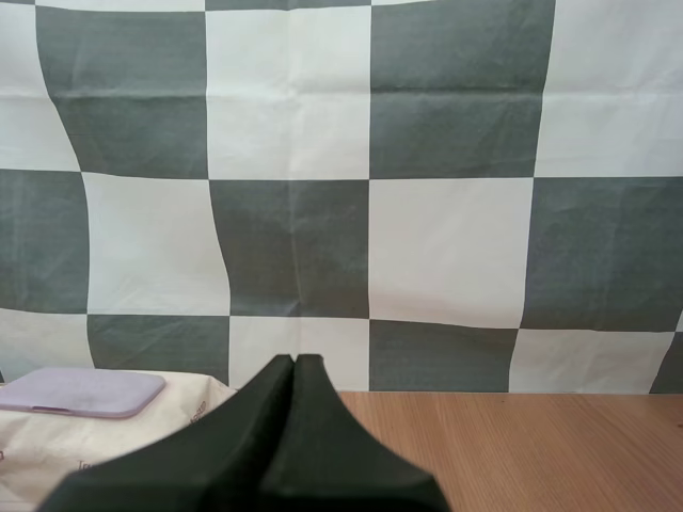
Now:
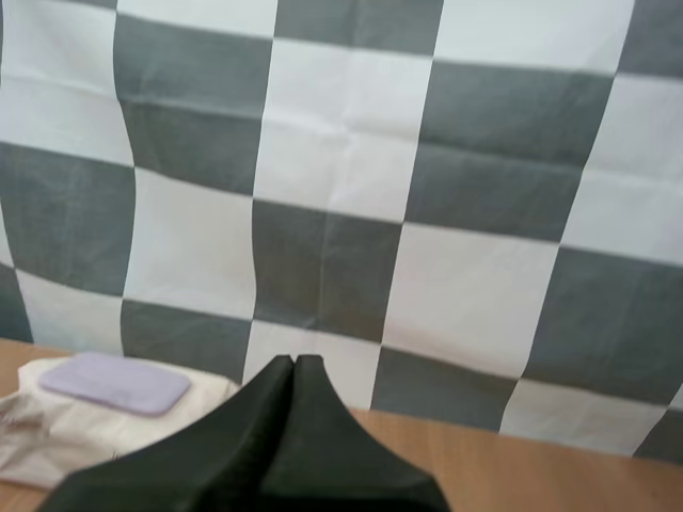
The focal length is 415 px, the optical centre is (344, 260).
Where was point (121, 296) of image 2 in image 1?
[85, 311]
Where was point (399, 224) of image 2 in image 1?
[366, 183]
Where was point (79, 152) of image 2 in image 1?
[18, 163]
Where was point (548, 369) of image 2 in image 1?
[546, 313]
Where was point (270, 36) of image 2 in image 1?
[202, 10]
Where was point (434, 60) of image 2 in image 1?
[373, 5]
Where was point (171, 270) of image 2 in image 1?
[135, 275]
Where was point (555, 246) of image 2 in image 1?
[529, 179]
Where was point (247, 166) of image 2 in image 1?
[197, 148]
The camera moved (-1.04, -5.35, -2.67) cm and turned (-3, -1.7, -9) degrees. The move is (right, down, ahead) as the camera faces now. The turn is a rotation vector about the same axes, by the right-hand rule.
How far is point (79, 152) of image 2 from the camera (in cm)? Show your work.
Same point in image 1: (18, 163)
Lens distortion: small
With the camera's turn undone = (18, 163) rotated by (3, 1.7, 9) degrees = (53, 93)
Shift in y = 93 - 152 = -59 px
Pixels from centre = 93 - 260 = -167 px
Depth = (focal length * move down - pixels from centre * move ahead) / shift = (415 * (-5.35) - (-167) * (-2.67)) / (-59) = (-2220.25 - 445.89) / (-59) = -2666.14 / (-59) = 45.2 cm
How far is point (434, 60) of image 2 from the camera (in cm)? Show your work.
Same point in image 1: (373, 5)
Lens distortion: small
With the camera's turn undone = (373, 5) rotated by (3, 1.7, 9) degrees = (429, -18)
Shift in y = -18 - 60 = -78 px
Pixels from centre = -18 - 260 = -278 px
Depth = (focal length * move down - pixels from centre * move ahead) / shift = (415 * (-5.35) - (-278) * (-2.67)) / (-78) = (-2220.25 - 742.26) / (-78) = -2962.51 / (-78) = 38.0 cm
